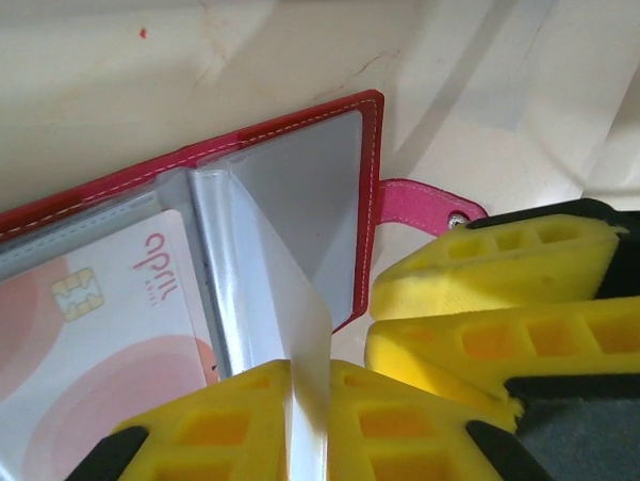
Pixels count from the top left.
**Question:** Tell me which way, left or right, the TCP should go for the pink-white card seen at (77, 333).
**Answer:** left

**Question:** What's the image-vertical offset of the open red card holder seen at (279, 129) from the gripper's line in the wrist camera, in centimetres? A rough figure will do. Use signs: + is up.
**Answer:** 4

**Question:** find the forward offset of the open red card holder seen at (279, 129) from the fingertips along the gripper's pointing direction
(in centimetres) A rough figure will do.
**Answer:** 5

